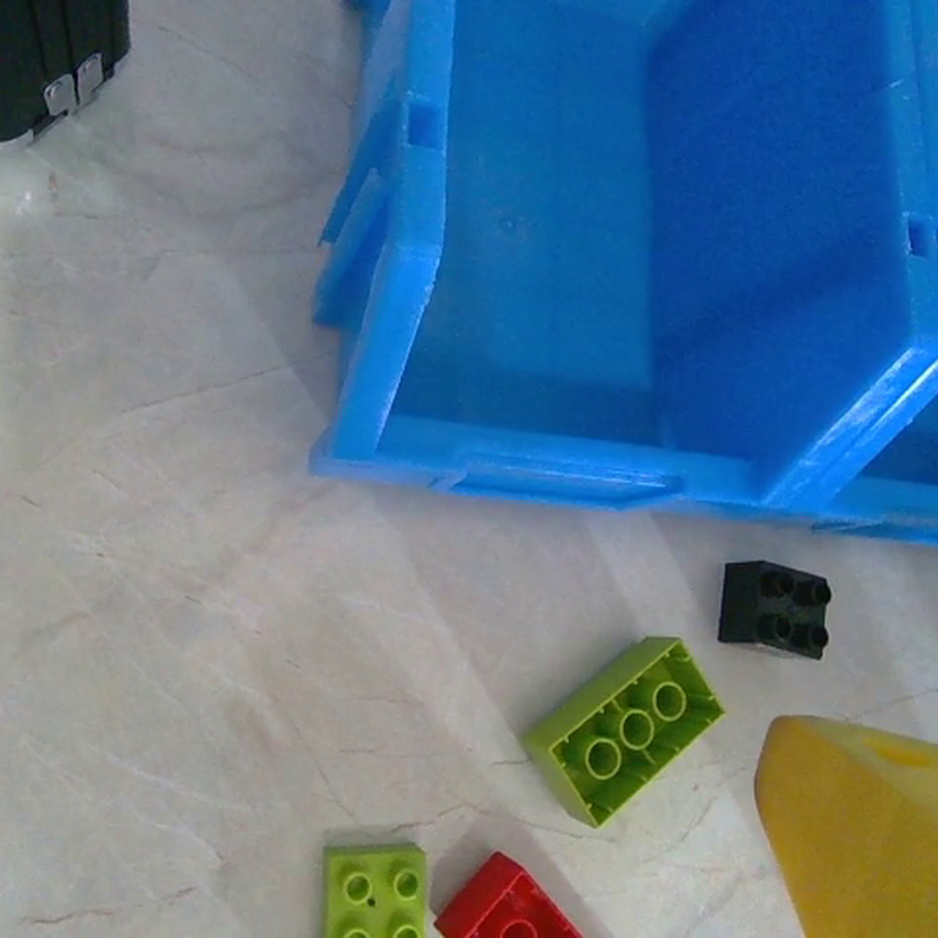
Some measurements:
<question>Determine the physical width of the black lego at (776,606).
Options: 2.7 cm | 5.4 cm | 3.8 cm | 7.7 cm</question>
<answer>3.8 cm</answer>
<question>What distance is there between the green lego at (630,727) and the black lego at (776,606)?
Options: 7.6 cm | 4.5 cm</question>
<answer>7.6 cm</answer>
